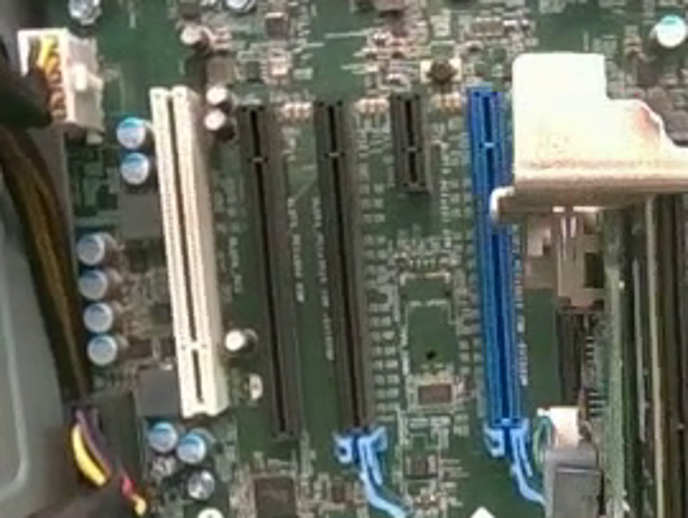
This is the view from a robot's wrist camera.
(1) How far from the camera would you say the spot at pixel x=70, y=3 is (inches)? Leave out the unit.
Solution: 11.5
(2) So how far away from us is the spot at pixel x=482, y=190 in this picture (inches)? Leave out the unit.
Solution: 10.5
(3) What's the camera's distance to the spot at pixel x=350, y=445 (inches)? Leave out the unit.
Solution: 10.6
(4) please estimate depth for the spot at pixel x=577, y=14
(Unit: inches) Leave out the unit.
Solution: 10.7
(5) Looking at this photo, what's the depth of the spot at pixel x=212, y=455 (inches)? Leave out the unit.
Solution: 11.3
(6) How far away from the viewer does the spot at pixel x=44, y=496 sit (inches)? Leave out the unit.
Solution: 10.7
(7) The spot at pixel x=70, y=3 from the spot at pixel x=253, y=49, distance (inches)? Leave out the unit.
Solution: 2.0
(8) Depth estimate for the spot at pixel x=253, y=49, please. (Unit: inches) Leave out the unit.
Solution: 11.2
